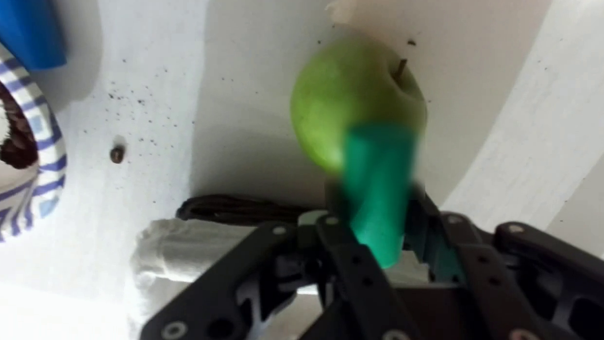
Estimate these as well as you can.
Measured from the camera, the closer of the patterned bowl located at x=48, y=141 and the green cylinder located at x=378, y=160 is the green cylinder.
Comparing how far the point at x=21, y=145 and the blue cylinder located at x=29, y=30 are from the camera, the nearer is the blue cylinder located at x=29, y=30.
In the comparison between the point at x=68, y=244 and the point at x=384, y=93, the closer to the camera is the point at x=384, y=93.
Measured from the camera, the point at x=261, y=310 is 11 centimetres away.
